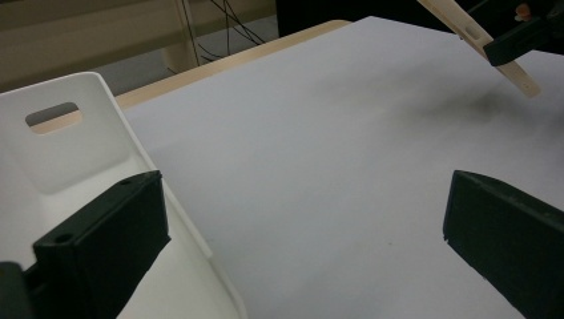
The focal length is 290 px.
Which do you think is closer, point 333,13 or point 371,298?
point 371,298

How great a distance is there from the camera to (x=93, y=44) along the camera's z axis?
1.373 meters

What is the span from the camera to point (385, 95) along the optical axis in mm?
380

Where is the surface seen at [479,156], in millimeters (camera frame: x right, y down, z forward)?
(195, -4, 282)

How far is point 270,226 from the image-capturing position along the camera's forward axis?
23.4cm

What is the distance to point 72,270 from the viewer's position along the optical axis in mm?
57

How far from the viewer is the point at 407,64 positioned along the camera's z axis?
445 mm

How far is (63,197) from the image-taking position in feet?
0.888

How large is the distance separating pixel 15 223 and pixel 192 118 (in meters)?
0.196

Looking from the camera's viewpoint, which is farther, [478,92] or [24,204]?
[478,92]

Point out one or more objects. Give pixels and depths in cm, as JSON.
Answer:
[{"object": "bin", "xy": [72, 140], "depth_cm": 27.1}]

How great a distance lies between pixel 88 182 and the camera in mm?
283

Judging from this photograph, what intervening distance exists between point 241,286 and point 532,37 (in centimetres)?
30.4

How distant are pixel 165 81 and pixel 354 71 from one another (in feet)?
1.036

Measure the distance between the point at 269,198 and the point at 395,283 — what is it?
0.118 meters

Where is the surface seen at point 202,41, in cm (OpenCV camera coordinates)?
(-60.2, -90.7, 220.4)

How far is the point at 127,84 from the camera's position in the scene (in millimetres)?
2010

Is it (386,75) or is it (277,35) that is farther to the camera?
(277,35)
